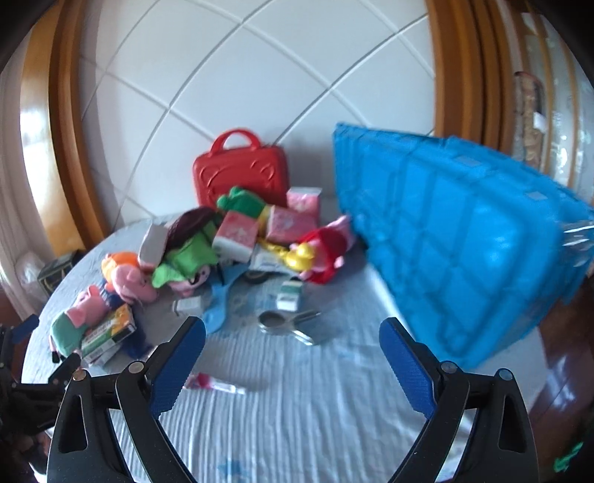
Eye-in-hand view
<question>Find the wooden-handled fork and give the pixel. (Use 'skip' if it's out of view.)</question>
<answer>skip</answer>
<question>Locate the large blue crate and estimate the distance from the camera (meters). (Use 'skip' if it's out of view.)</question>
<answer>(464, 242), 0.18 m</answer>
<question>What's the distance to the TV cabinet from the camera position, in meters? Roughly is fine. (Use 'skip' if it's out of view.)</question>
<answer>skip</answer>
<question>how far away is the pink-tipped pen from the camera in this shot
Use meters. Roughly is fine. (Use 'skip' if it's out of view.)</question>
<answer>roughly 0.31 m</answer>
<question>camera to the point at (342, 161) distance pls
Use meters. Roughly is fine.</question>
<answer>roughly 0.55 m</answer>
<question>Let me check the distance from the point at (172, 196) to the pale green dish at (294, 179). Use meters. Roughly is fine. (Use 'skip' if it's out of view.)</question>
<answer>skip</answer>
